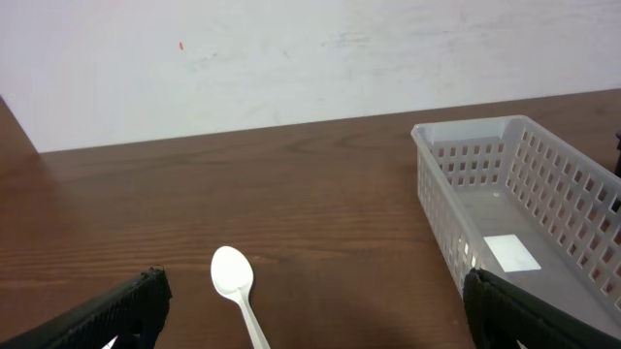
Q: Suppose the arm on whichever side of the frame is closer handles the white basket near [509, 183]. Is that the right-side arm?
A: yes
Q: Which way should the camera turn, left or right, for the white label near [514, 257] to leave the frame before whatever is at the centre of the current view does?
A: left
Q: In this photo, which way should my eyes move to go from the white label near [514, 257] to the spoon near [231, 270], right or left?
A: left
